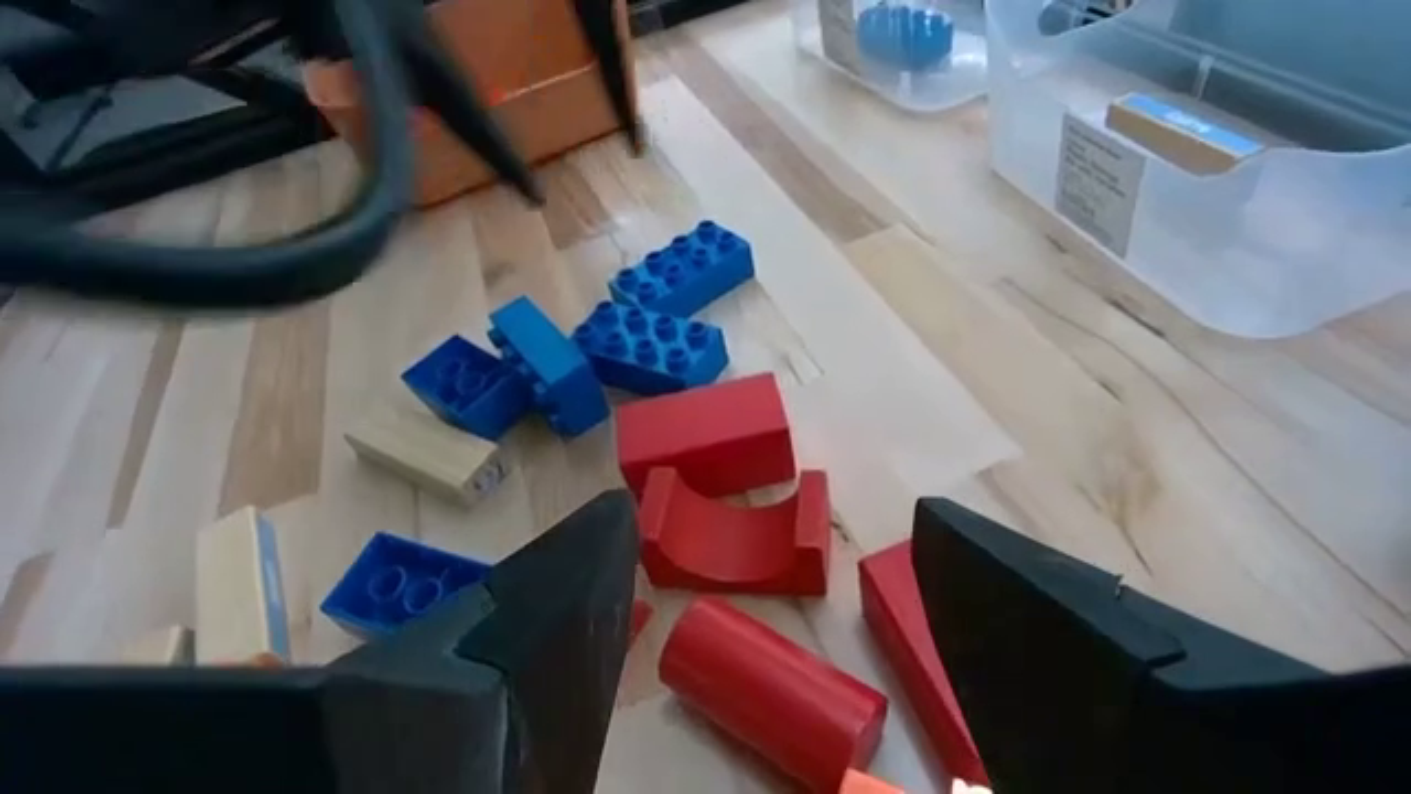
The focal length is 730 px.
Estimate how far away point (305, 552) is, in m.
0.287
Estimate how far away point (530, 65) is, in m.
0.559
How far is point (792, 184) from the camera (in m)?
0.411
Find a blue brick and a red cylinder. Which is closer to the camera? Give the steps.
Blue brick: pixel (697, 267), depth ≈ 34.1 cm
Red cylinder: pixel (772, 693), depth ≈ 18.8 cm
Depths: 18.8 < 34.1
Answer: red cylinder
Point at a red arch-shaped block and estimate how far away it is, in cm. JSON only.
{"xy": [722, 548], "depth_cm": 24.0}
